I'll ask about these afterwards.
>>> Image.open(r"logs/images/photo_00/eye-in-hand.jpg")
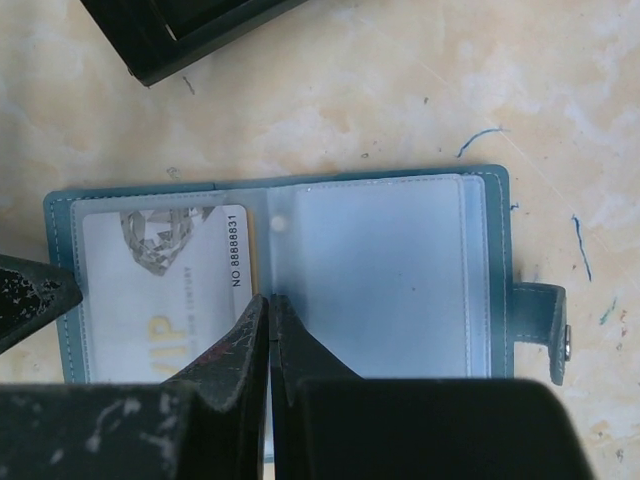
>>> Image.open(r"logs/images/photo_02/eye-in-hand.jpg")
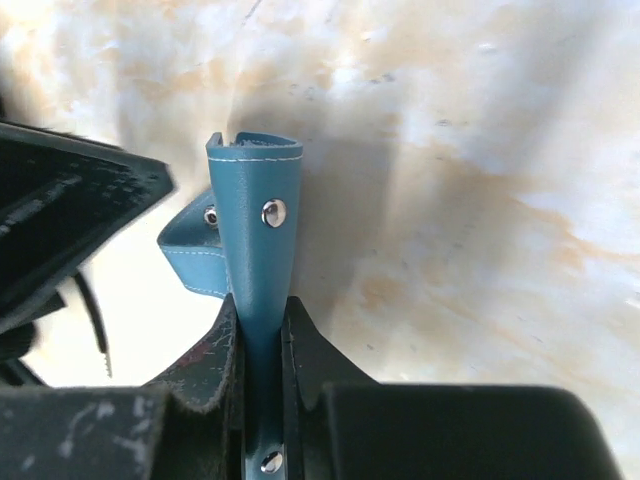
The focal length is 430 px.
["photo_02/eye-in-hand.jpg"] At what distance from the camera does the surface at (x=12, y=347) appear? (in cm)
28.9 centimeters
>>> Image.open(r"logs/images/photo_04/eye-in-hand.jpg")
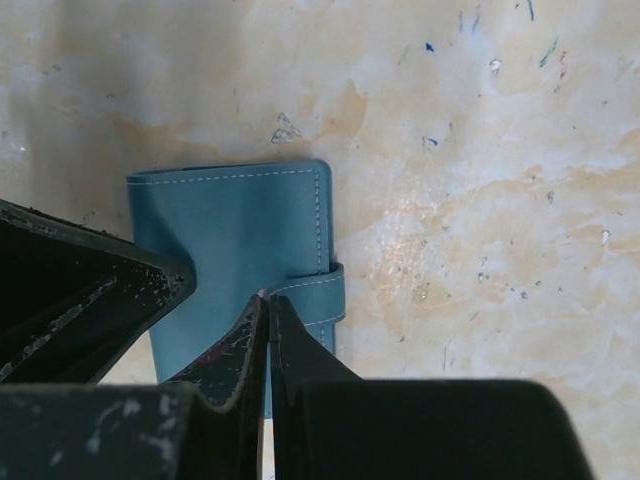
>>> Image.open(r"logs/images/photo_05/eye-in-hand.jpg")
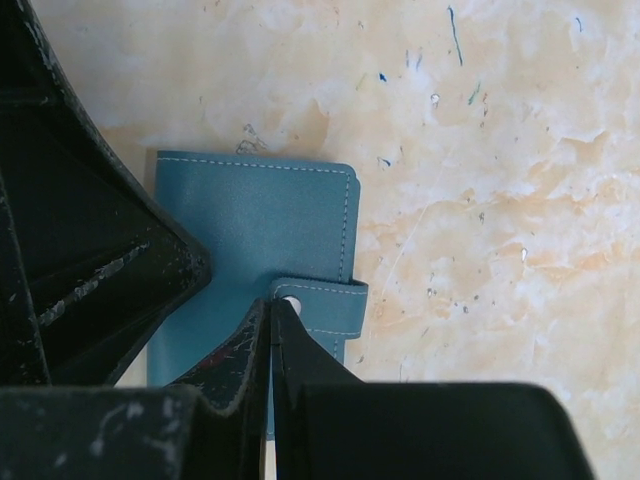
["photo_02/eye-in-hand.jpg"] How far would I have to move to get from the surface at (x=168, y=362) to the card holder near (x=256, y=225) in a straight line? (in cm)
16.0 centimeters
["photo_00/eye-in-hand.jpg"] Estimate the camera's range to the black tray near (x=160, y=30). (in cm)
11.3 centimeters
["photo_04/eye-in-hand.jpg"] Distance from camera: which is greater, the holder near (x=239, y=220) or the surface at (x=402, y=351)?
the surface at (x=402, y=351)
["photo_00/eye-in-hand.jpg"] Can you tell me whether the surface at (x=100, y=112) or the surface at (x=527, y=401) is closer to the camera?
the surface at (x=527, y=401)
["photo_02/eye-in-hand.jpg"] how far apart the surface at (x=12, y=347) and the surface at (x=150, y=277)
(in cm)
16.2 centimeters
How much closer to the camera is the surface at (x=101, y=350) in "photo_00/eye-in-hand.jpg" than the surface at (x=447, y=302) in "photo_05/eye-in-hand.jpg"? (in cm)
5.3 centimeters
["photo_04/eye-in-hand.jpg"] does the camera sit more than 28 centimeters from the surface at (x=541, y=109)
no
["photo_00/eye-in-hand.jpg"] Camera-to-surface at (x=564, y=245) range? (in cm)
16.3 centimeters
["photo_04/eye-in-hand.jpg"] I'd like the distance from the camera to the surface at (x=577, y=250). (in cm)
18.9 centimeters
